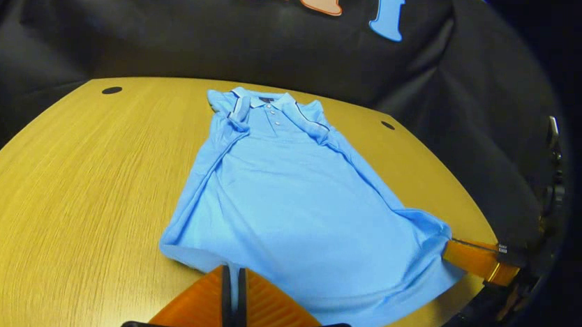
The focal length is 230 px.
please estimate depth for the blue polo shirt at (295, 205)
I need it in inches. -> 10.1
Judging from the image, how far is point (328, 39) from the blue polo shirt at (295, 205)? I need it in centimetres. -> 57.9
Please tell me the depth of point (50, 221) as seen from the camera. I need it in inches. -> 4.7
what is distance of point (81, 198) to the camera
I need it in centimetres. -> 16.0
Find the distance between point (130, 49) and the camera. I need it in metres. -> 0.403
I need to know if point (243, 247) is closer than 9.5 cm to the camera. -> no
